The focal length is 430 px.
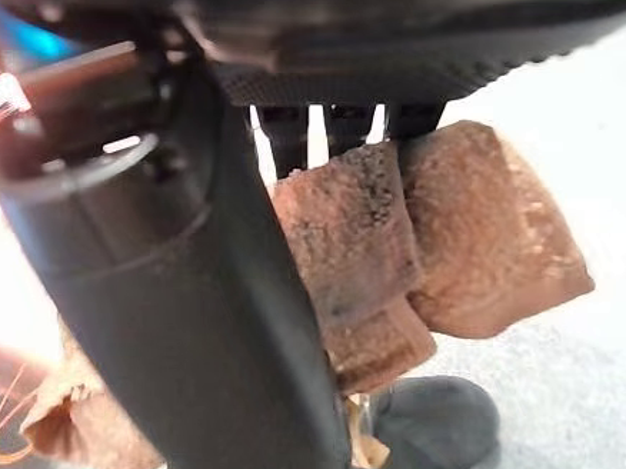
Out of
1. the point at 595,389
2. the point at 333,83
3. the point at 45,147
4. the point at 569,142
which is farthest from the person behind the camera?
the point at 569,142

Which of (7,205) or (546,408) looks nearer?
(7,205)

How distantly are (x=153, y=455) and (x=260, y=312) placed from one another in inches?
3.04

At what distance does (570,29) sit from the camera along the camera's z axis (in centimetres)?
5.4

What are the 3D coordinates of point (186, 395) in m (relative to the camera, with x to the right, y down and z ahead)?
(-0.019, 0.024, 0.064)

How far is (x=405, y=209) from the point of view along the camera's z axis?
0.321ft

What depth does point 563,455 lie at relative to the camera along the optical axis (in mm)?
134

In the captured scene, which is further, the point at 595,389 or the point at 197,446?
the point at 595,389

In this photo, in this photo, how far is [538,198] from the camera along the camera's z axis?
0.316 feet

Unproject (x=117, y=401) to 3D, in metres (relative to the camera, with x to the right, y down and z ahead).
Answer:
(-0.030, 0.025, 0.065)

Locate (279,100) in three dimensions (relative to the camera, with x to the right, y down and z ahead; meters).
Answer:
(-0.007, -0.025, 0.081)

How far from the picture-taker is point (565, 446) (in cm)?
13.6

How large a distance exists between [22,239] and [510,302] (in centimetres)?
9.2

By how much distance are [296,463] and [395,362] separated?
0.111ft

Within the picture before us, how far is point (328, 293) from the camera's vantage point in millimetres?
97

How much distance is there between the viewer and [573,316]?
0.511ft

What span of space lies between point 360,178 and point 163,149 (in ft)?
0.190

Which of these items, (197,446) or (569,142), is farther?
(569,142)

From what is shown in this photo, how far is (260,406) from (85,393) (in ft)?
0.232

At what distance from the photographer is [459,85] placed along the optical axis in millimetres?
72

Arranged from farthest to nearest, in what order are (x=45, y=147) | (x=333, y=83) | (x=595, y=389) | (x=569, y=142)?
(x=569, y=142) → (x=595, y=389) → (x=333, y=83) → (x=45, y=147)

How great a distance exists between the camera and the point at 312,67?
0.061m
